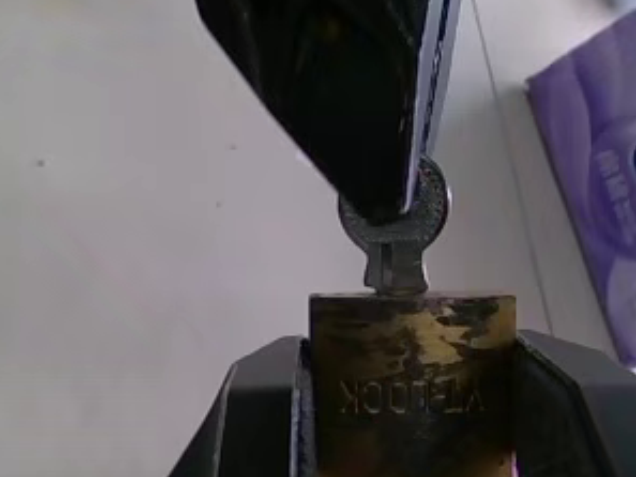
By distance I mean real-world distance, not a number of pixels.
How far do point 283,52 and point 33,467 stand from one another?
0.109m

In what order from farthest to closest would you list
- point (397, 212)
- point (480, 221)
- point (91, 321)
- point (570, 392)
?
point (480, 221) → point (91, 321) → point (397, 212) → point (570, 392)

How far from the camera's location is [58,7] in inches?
8.51

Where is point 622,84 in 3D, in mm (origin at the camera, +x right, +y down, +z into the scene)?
(106, -53, 304)

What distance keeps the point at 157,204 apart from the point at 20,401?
0.064 metres

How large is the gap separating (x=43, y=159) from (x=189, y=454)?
13.8 cm

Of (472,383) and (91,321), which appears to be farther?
(91,321)

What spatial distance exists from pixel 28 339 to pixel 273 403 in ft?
0.366

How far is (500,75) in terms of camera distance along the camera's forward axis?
332 millimetres

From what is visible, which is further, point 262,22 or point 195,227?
point 195,227

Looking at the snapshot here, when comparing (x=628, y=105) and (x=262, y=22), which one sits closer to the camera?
(x=262, y=22)

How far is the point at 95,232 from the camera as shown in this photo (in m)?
0.196

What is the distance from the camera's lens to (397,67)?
3.59 inches

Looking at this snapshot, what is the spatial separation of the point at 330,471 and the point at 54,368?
3.89 inches

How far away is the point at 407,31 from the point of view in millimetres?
88

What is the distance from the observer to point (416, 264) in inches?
4.24

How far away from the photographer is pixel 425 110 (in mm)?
97

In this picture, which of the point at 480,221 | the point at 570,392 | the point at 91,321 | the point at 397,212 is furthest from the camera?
the point at 480,221

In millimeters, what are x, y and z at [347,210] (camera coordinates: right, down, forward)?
(4, -3, 105)

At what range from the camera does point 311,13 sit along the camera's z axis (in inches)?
3.56

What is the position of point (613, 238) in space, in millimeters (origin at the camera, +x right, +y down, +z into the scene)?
(103, 0, 300)

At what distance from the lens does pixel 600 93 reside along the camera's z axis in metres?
0.309

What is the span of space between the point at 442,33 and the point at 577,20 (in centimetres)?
32.1
